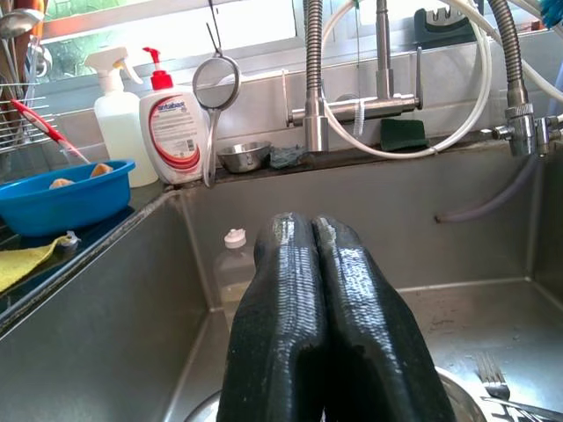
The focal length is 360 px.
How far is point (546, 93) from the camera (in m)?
0.439
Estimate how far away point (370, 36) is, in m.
0.575
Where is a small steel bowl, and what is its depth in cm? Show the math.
Pixel: (251, 156)
Endpoints: (221, 161), (269, 153)
Apparent size = √((269 − 221)² + (161 − 153)²) = 49 px
Actual size ≈ 7.3 cm
Depth = focal length × actual size ÷ apparent size = 360 × 7.3 ÷ 49 = 53.6 cm
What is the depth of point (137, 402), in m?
0.372
